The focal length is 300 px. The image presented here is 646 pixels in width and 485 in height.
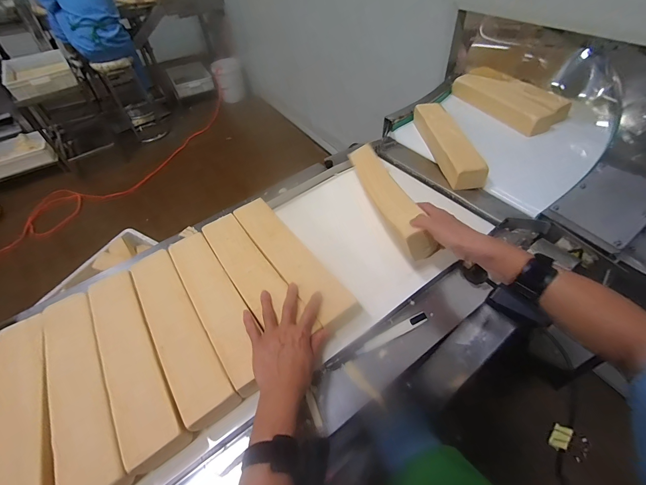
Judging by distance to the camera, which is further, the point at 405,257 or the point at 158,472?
the point at 405,257

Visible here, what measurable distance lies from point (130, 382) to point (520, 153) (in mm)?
1327

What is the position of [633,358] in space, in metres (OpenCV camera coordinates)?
(0.365, 0.136, 0.356)

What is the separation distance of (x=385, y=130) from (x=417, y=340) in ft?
2.25

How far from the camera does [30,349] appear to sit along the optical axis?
0.51 metres

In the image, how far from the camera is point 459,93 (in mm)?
1071

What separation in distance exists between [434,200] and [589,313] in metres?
0.45

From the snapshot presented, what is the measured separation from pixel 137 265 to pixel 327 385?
1.456 feet

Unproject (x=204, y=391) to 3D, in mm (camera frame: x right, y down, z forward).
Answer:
(-176, 221, 448)

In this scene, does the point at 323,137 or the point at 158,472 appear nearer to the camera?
the point at 158,472

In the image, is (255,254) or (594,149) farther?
(594,149)

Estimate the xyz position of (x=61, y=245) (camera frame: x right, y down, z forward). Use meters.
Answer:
(-1.632, 0.021, 1.888)

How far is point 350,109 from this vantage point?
2147mm

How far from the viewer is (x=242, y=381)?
45.7cm

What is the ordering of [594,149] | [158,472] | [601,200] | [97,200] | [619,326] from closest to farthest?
1. [619,326]
2. [158,472]
3. [601,200]
4. [594,149]
5. [97,200]

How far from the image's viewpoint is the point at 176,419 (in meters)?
0.42

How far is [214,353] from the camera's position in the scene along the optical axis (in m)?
0.48

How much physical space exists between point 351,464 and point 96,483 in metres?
1.03

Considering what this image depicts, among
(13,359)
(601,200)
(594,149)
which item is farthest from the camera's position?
(594,149)

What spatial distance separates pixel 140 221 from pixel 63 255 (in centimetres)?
48.3

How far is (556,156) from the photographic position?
1048 mm

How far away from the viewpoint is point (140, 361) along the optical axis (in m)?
0.48

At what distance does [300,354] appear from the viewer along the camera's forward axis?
1.435 feet
